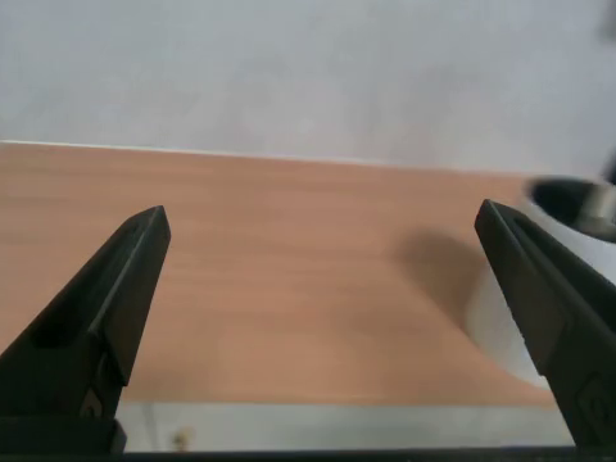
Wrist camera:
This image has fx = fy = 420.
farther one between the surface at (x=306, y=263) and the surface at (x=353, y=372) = The surface at (x=306, y=263).
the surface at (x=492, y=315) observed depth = 49.6cm.
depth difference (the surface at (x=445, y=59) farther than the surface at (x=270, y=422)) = 36.7cm.
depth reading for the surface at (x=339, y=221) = 72.9cm.
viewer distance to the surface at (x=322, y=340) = 50.2cm.
